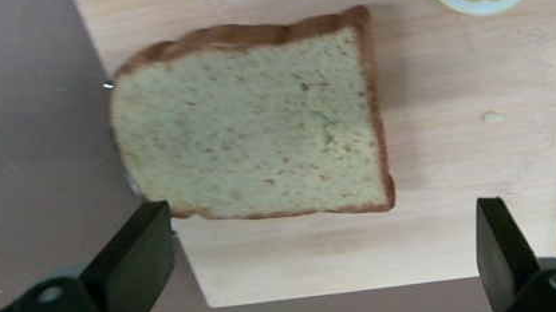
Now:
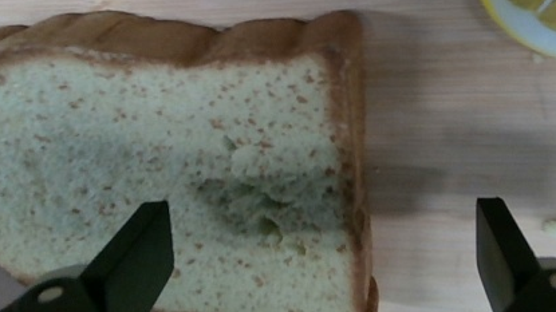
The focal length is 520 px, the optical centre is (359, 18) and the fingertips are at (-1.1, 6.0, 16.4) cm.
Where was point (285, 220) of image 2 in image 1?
[337, 131]
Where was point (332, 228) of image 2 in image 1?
[365, 130]
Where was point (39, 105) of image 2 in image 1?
[191, 82]
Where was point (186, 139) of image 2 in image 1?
[279, 88]
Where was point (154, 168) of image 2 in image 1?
[260, 110]
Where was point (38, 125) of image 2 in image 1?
[189, 95]
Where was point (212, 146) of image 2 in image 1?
[294, 90]
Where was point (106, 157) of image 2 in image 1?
[230, 109]
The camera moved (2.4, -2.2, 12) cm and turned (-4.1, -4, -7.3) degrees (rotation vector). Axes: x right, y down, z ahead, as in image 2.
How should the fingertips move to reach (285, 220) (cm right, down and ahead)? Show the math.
In image 1: (337, 131)
Lens distortion: small
Without the rotation = (337, 131) rotated by (4.1, 4, 7.3) degrees = (362, 91)
Disparity in y = 91 − 220 = -129 px
Pixels from centre = 91 − 18 = 73 px
Depth = (focal length × move down − pixels from centre × move ahead) ÷ disparity = (520 × (-2.2) − 73 × 12) ÷ (-129) = (-1144 − 876) ÷ (-129) = -2020 ÷ (-129) = 15.7 cm
Right of the camera = (x − centre x) × depth ÷ focal length = (285 − 359) × 15.7 ÷ 520 = -2.2 cm
Down from the camera = (y − centre y) × depth ÷ focal length = (220 − 18) × 15.7 ÷ 520 = 6.1 cm
Offset = (right, down, depth) − fingertips = (-2.2, 6.1, 15.7) − (-1.1, 6.0, 16.4) = (-1.1, 0.1, -0.7) cm
Between the fingers? yes
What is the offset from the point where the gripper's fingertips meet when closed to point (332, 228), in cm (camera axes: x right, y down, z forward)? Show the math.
In image 1: (365, 130)
Lens distortion: small
Without the rotation = (365, 130) rotated by (4.1, 4, 7.3) degrees = (389, 94)
Disparity in y = 94 − 228 = -134 px
Pixels from centre = 94 − 18 = 76 px
Depth = (focal length × move down − pixels from centre × move ahead) ÷ disparity = (520 × (-2.2) − 76 × 12) ÷ (-134) = (-1144 − 912) ÷ (-134) = -2056 ÷ (-134) = 15.3 cm
Right of the camera = (x − centre x) × depth ÷ focal length = (332 − 359) × 15.3 ÷ 520 = -0.8 cm
Down from the camera = (y − centre y) × depth ÷ focal length = (228 − 18) × 15.3 ÷ 520 = 6.2 cm
Offset = (right, down, depth) − fingertips = (-0.8, 6.2, 15.3) − (-1.1, 6.0, 16.4) = (0.3, 0.2, -1.1) cm
Between the fingers? yes
